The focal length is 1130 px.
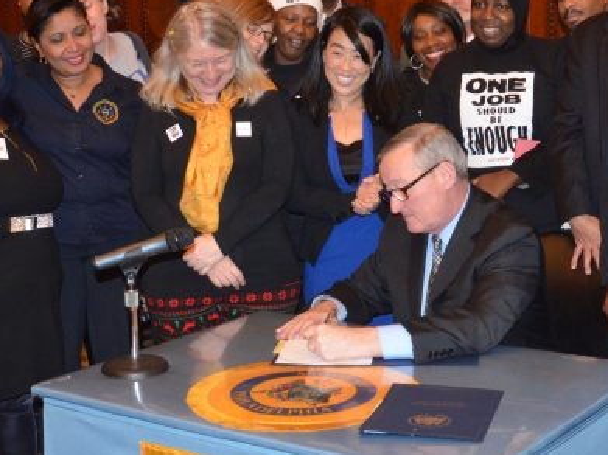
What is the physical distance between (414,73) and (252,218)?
3.69 feet

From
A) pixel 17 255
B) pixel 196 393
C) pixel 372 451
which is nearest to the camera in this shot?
pixel 372 451

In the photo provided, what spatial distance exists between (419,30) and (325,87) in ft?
2.13

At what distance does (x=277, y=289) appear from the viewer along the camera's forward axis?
3.75 meters

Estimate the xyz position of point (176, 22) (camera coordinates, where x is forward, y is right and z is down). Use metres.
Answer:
(3.80, -0.43, -0.69)

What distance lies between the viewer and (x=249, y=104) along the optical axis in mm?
3806

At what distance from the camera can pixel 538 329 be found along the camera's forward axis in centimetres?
307

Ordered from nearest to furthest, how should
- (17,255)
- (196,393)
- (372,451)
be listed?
(372,451) → (196,393) → (17,255)

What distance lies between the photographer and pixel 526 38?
158 inches

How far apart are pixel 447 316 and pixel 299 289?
3.70 ft

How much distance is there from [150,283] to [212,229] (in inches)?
10.5

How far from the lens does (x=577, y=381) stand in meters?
2.55

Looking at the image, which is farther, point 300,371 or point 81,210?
point 81,210

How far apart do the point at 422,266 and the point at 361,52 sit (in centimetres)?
118

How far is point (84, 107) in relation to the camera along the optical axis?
13.1 ft

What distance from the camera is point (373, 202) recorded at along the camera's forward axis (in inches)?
147

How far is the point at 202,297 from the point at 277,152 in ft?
1.77

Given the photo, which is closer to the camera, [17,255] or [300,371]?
[300,371]

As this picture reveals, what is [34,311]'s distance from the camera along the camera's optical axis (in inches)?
147

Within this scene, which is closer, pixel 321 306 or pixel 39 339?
pixel 321 306

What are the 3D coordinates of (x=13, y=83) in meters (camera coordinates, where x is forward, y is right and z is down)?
(3.75, -0.94, -0.47)

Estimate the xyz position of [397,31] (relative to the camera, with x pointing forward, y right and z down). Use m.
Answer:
(6.80, 0.57, -1.19)

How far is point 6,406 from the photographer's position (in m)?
3.81
